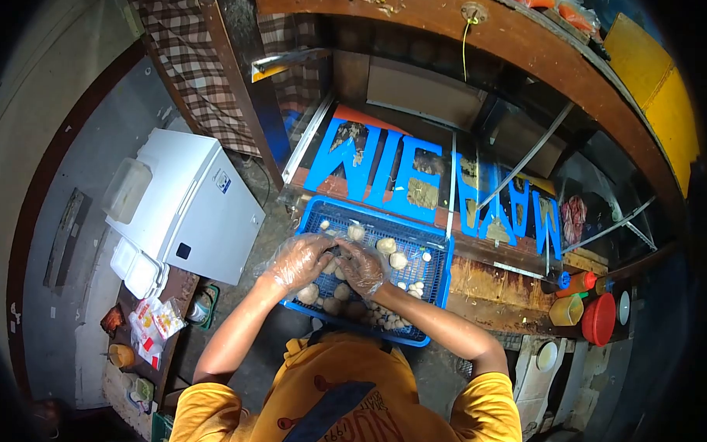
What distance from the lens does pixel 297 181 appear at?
0.587 metres

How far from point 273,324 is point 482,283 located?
3.771 ft

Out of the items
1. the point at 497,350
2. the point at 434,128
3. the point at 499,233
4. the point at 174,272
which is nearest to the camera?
the point at 497,350

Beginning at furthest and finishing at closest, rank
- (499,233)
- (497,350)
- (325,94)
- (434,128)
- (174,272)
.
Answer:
(174,272) → (434,128) → (325,94) → (499,233) → (497,350)

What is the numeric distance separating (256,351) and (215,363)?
3.662 feet

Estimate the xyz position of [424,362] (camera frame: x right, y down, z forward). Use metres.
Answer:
(0.465, 0.911, 1.303)

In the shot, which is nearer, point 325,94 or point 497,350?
point 497,350

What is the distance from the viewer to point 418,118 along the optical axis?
2.338ft

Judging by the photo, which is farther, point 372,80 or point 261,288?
point 372,80

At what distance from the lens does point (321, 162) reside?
1.991 ft

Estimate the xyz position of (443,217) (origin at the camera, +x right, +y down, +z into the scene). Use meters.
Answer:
(0.224, -0.007, 0.567)

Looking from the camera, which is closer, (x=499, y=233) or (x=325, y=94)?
(x=499, y=233)

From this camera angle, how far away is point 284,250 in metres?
0.432

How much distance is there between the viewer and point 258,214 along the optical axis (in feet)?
4.853

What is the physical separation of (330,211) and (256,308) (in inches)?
11.32

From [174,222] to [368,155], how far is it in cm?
74.4

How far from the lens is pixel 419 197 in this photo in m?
0.583

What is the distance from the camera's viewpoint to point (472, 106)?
608 mm

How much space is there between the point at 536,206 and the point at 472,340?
0.508m

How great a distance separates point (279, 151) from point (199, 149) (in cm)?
57.1

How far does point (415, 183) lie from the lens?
0.599 metres

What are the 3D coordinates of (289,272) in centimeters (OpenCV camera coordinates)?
(-11.0, 9.0, 40.3)

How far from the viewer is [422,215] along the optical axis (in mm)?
567
